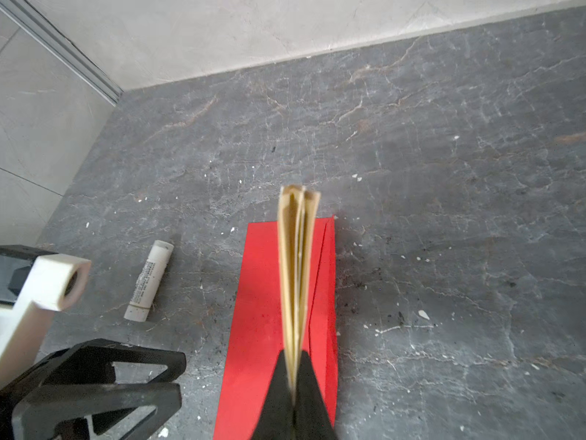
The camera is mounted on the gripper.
For the log: distance between the spot at 187,119 and the spot at 530,185 (centimetres)? 50.8
So which is further, the spot at 50,416 or the spot at 330,409? spot at 330,409
From where this photo was taken, how far away is the spot at 530,185 (centimetres)? 22.1
The spot at 505,70 or the spot at 496,332, which one's closer? spot at 496,332
So how far away from us is the spot at 187,119 in this picture (centimetres)? 47.1
Give an estimate of the distance between the spot at 330,409 and the spot at 326,398. [centimetres] 0.9
